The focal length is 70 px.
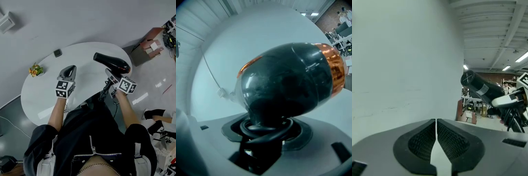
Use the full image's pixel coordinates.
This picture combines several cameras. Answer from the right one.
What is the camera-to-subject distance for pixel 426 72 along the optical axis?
0.529m

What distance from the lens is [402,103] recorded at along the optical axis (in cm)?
37.8

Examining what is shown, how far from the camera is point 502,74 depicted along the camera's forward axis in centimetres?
415.1

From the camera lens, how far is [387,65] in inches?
11.08

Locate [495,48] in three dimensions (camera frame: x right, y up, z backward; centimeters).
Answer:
(201.5, 139.2, -208.7)

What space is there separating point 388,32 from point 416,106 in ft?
1.484

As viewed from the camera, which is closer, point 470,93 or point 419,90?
point 419,90

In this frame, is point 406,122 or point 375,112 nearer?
point 375,112

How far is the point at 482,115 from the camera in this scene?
2859mm

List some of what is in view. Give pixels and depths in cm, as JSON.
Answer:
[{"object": "hair dryer", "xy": [482, 88], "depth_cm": 18.9}]

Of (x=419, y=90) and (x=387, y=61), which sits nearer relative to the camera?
(x=387, y=61)

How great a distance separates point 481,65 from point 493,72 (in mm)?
939

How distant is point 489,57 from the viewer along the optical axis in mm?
3031

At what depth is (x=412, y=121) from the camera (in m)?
0.448

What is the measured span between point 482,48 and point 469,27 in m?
1.141

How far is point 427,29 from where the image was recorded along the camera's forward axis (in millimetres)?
474

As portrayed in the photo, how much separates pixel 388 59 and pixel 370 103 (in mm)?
211

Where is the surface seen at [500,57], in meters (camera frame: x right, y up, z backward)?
(2.947, 1.419, -2.880)
